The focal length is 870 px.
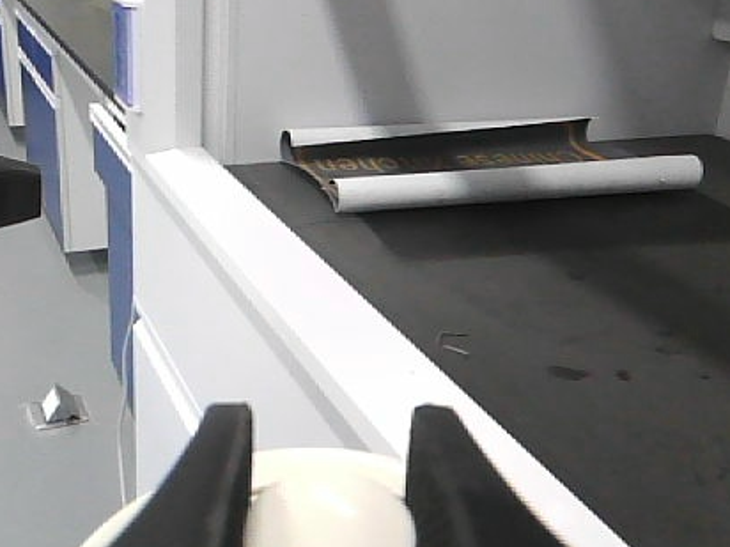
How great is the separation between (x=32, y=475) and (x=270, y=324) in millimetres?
1276

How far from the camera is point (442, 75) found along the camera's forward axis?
1012 mm

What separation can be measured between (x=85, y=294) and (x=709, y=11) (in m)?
1.802

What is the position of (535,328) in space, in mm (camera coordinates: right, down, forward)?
(123, 40, 635)

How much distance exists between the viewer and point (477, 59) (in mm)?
1027

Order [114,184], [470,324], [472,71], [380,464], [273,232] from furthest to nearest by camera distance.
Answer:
1. [114,184]
2. [472,71]
3. [273,232]
4. [470,324]
5. [380,464]

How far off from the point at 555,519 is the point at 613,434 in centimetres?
12.4

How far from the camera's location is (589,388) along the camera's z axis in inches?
22.20

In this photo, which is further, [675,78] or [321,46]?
[675,78]

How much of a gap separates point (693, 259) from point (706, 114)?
1.691 feet

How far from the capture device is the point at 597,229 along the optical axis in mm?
845

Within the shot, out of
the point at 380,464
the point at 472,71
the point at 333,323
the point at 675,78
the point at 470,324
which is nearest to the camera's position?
the point at 380,464

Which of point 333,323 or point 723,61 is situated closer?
point 333,323

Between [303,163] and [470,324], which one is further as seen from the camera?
[303,163]

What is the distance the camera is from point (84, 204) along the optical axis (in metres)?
2.437

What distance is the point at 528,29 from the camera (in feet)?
3.431

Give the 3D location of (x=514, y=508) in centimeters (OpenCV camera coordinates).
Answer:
(1.5, 2.4, 9.0)

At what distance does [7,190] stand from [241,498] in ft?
0.971

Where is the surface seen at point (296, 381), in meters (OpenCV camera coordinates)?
(-0.047, 0.075, 0.600)

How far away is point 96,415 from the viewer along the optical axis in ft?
6.219

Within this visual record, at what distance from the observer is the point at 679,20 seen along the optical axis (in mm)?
1146

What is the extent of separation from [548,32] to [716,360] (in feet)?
1.864

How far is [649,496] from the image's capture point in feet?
1.532
